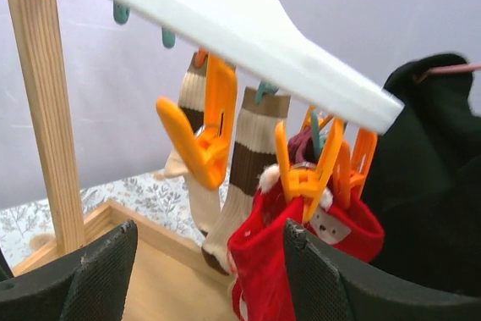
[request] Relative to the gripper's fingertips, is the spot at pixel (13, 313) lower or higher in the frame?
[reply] Lower
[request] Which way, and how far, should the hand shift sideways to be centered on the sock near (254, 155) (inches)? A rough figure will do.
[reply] 2 in right
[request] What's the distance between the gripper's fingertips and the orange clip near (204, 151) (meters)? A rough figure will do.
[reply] Approx. 0.03 m
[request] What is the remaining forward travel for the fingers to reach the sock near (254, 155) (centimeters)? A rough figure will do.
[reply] Approx. 22 cm
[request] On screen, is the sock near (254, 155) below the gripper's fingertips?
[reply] No
